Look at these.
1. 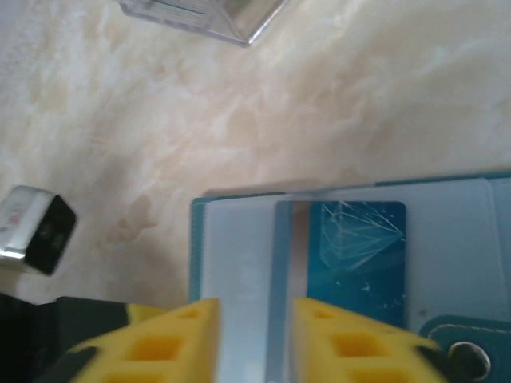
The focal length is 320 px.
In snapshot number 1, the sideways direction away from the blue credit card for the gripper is left.
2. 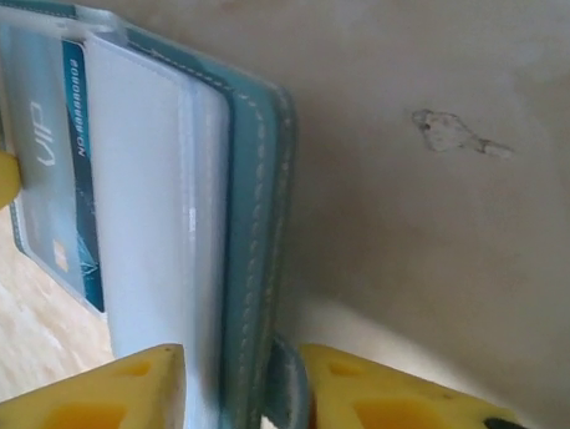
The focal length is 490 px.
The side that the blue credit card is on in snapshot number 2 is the left.
